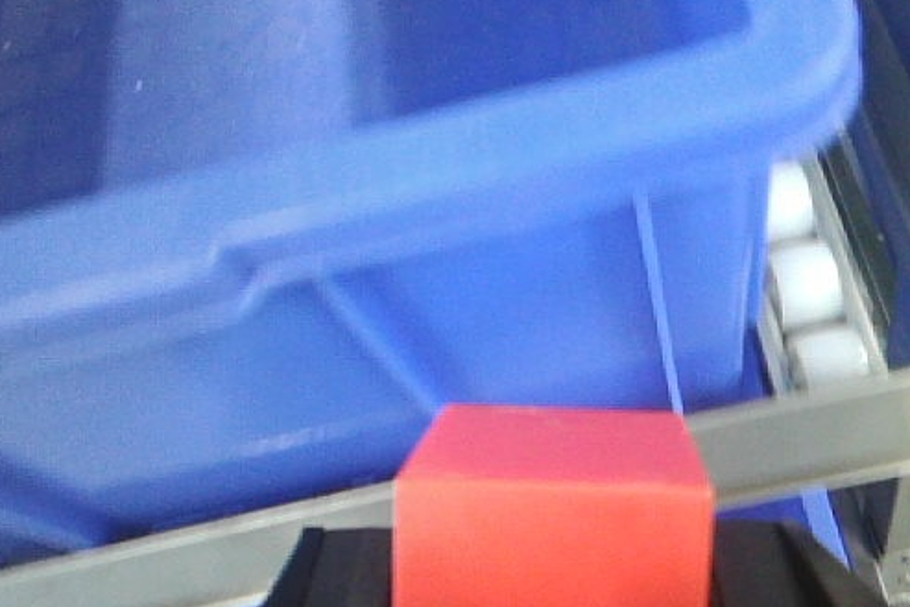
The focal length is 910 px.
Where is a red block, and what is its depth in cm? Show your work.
Position in the image: (554, 550)
Edges: (395, 586), (708, 596)
Span in pixels = √((708 − 395)² + (596 − 586)²) = 313 px
Actual span ≈ 3.3 cm
Distance from the camera = focal length × actual span / span in pixels = 910 × 3.3 / 313 = 9.6 cm
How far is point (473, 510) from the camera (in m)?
0.094
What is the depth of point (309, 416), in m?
0.265
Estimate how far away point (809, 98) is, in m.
0.164
